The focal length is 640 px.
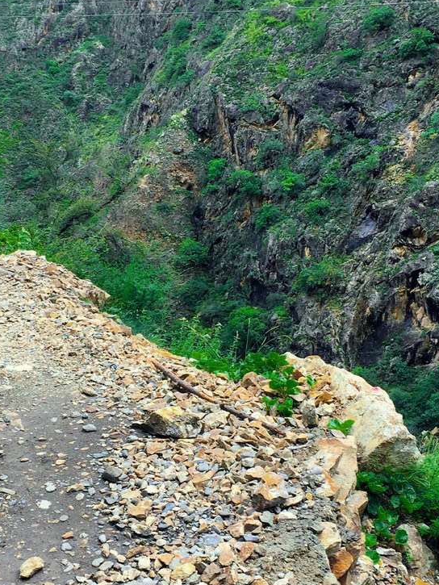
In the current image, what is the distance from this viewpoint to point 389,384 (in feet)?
72.9

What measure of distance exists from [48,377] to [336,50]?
28563 millimetres

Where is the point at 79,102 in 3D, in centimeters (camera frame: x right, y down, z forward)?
(-951, -1278, 4358)

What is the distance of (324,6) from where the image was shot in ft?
107

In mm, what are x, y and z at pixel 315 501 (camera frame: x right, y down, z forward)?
(547, 1190, 3570)

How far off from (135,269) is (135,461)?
1964 cm

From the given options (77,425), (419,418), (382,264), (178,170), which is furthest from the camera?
(178,170)

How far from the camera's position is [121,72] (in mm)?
45260

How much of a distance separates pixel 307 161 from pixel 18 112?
2298cm

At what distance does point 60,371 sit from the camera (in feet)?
17.9

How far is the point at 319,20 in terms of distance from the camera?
105 ft

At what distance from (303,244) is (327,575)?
79.7 feet

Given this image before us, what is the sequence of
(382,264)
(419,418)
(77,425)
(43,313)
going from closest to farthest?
(77,425)
(43,313)
(419,418)
(382,264)

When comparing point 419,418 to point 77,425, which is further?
point 419,418

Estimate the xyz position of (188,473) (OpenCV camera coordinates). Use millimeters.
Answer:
(-193, 1125, 3866)

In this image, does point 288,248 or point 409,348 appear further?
point 288,248

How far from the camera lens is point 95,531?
3454 millimetres

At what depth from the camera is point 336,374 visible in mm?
5156

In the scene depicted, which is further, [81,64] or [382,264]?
[81,64]

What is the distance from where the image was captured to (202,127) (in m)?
34.1

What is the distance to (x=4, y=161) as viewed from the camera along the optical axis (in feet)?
52.1

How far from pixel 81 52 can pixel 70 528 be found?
46989 mm

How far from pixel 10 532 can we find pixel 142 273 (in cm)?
2160
